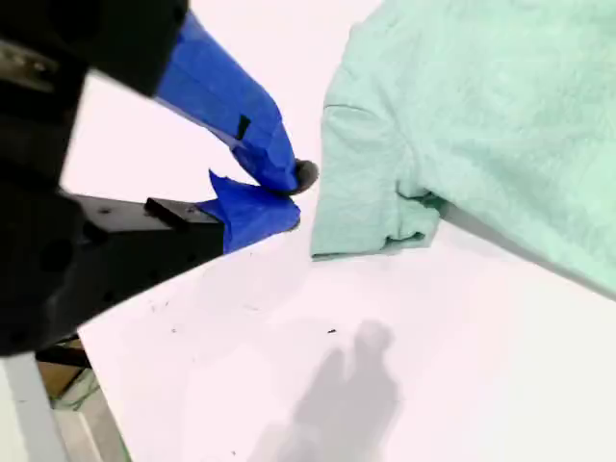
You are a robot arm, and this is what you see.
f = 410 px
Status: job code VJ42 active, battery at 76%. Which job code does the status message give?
VJ42
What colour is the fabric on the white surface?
Pale mint green
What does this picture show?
A dark robot gripper with blue-wrapped fingertips is next to a piece of light fabric lying on a white surface.
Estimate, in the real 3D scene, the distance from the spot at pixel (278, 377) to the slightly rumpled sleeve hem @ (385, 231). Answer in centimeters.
9.4 centimetres.
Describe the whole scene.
A pale green garment lies on a bright white surface, with part of it that looks like a sleeve near the gripper. The gripper's dark fingers, with blue material on their tips, reach in from the left. A grey shadow falls on the surface below, and a few small dark specks are scattered about.
